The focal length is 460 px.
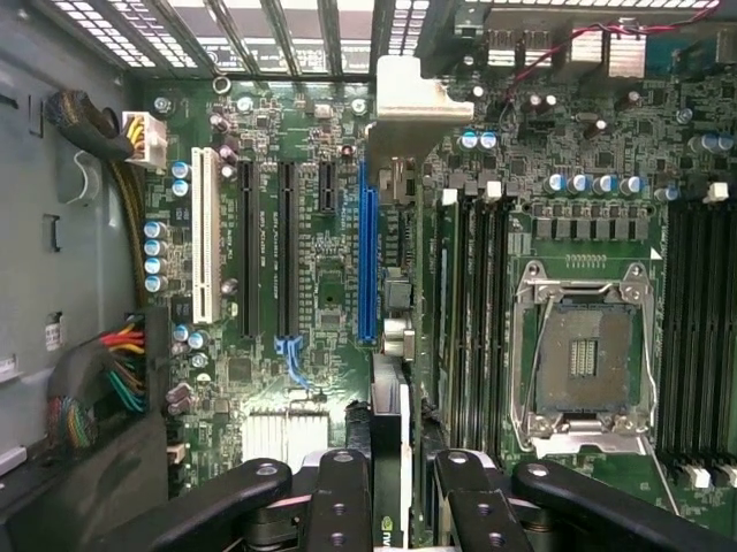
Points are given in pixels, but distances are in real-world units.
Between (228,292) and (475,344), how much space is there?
0.420 ft

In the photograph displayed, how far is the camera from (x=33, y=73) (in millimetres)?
164

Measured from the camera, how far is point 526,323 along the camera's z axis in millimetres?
239

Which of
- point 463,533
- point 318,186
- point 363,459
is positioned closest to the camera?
point 463,533

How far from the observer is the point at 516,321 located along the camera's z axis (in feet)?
0.784

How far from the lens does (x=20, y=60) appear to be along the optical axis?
0.157 meters

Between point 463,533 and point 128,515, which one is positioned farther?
point 128,515

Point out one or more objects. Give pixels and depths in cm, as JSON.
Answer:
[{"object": "open CPU socket", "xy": [583, 358], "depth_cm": 24.2}, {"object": "gpu", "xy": [389, 414], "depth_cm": 13.0}]

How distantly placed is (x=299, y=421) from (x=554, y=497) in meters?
0.167

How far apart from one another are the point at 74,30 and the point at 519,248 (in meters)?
0.221

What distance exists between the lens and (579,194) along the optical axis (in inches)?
9.32

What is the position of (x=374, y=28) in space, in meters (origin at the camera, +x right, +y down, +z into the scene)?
(0.003, -0.101, 0.179)

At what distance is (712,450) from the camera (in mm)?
244

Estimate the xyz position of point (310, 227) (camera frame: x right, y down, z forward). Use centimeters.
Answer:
(-3.0, -2.8, 23.5)

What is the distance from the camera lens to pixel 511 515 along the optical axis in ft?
0.267

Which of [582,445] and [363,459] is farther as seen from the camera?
[582,445]

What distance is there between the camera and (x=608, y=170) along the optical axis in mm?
237

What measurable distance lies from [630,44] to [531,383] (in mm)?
170
